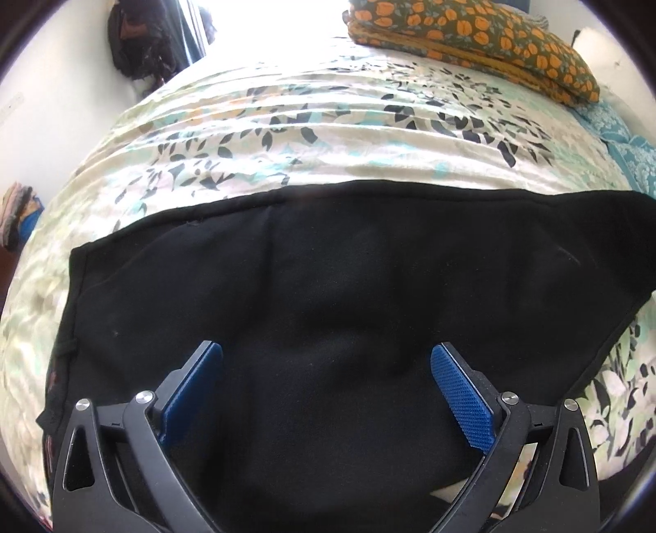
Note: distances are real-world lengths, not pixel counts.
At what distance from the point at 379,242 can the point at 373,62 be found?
534mm

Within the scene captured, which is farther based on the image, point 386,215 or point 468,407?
point 386,215

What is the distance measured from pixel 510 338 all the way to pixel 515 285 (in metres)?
0.041

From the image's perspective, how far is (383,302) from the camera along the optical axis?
14.1cm

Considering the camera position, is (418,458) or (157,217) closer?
(418,458)

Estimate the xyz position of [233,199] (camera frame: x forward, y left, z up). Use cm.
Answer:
(18.5, 7.2, 5.6)

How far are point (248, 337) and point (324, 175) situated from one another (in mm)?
145

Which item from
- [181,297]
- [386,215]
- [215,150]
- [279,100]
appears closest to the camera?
[181,297]

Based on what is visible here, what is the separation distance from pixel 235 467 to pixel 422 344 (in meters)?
0.122

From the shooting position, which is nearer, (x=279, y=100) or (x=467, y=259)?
(x=467, y=259)

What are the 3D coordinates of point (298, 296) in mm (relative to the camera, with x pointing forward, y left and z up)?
(141, 15, -14)

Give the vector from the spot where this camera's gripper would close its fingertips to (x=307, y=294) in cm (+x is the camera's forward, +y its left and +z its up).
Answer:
(1.1, 1.0, 2.2)

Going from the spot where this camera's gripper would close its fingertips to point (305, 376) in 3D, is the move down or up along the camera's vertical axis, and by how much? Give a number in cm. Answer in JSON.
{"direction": "down", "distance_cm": 2.0}

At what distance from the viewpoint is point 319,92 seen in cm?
31.1

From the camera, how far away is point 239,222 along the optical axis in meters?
0.171

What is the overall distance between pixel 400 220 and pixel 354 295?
6.6cm

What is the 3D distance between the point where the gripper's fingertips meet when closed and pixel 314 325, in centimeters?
0.9

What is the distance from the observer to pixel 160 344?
0.389 feet

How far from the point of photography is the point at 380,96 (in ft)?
0.991

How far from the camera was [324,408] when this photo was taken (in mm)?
115

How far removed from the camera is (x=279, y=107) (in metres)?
0.287

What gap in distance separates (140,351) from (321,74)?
0.496 m

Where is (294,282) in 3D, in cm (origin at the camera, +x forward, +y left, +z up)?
(14.5, 1.8, -0.6)

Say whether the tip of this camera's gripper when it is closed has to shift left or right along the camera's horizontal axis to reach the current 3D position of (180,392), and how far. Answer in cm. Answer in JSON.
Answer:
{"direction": "left", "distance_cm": 4.8}

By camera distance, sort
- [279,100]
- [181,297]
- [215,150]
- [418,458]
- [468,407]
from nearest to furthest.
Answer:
1. [468,407]
2. [418,458]
3. [181,297]
4. [215,150]
5. [279,100]

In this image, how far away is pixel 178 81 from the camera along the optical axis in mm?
504

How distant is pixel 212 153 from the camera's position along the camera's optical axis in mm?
238
